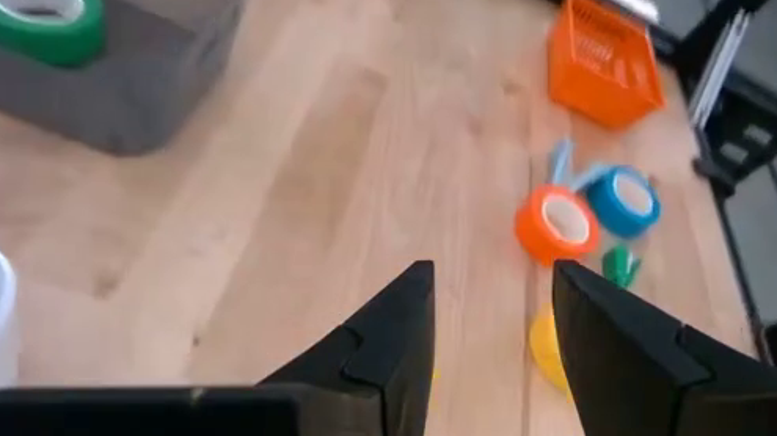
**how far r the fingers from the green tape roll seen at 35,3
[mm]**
roughly 335mm

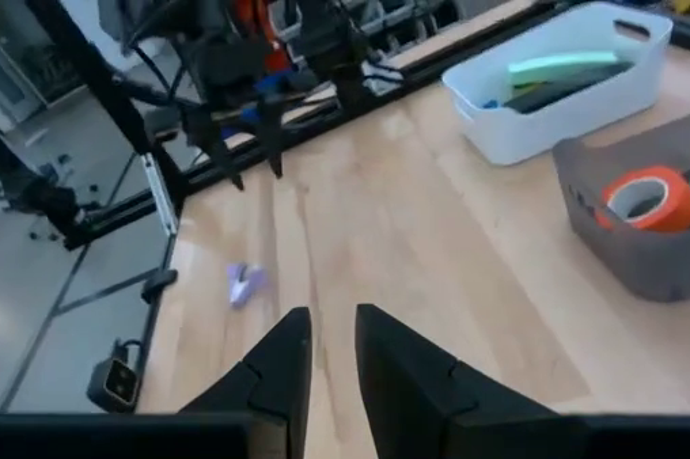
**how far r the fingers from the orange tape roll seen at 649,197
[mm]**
roughly 378mm

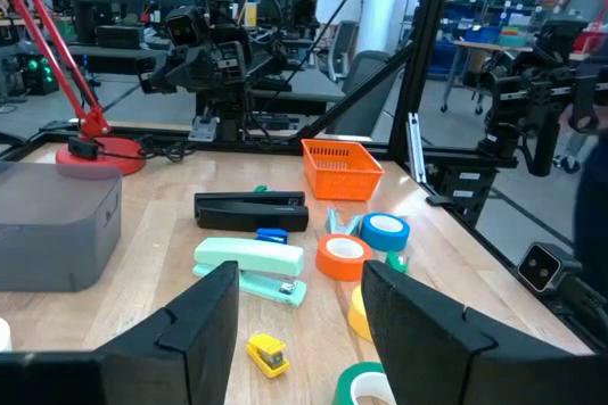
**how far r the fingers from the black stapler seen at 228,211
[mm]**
roughly 373mm

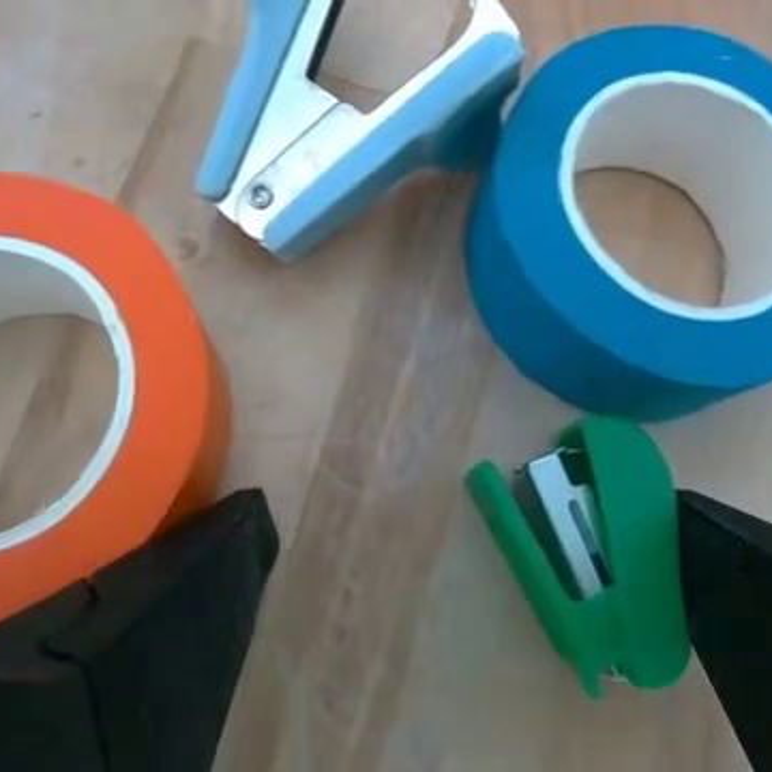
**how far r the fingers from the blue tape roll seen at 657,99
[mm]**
roughly 72mm

